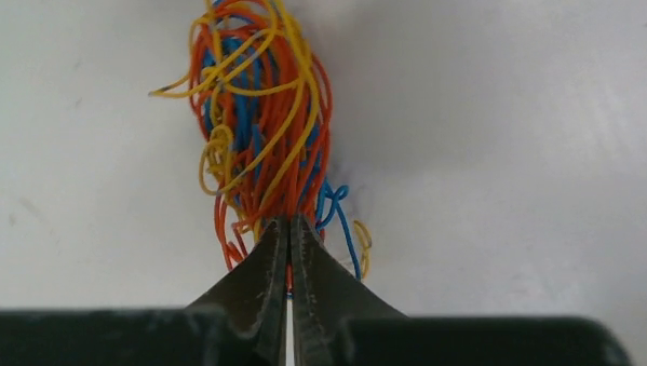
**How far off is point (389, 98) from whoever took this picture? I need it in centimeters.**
17.2 cm

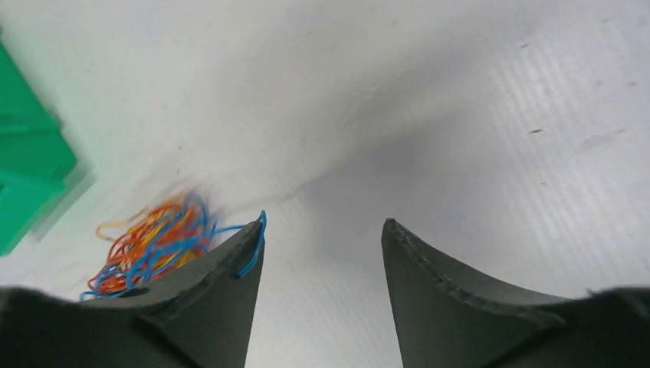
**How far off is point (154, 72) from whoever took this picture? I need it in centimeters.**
22.2 cm

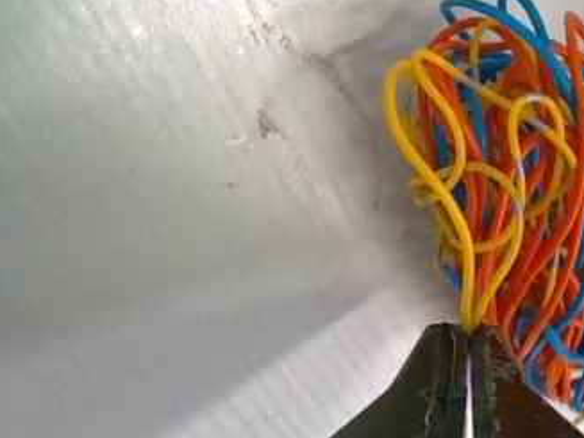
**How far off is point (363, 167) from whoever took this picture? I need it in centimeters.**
16.1 cm

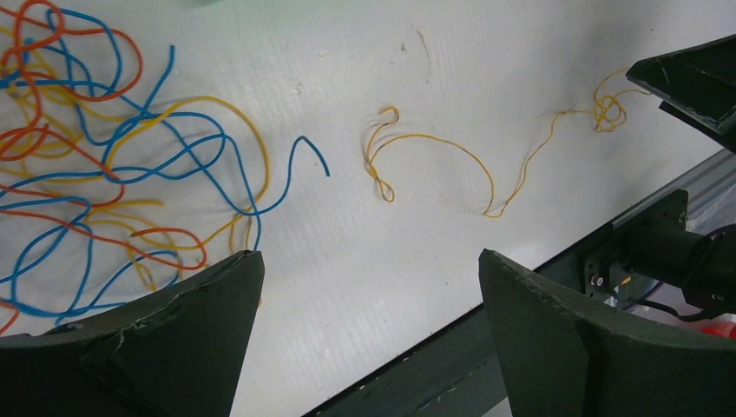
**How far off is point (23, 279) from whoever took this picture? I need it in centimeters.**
19.3 cm

